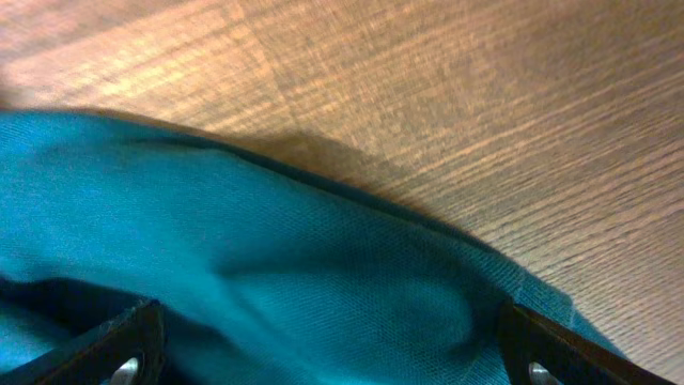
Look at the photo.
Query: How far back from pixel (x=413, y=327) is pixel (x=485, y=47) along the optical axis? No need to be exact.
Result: Roughly 22 millimeters
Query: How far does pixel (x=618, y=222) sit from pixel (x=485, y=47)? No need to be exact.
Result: Roughly 85 millimeters
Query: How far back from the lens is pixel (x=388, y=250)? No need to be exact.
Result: Roughly 111 millimeters
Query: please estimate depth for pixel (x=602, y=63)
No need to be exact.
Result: Roughly 133 millimeters
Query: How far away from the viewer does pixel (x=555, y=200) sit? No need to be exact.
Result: Roughly 132 millimeters
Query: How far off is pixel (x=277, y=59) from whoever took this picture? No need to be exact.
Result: Roughly 128 millimeters
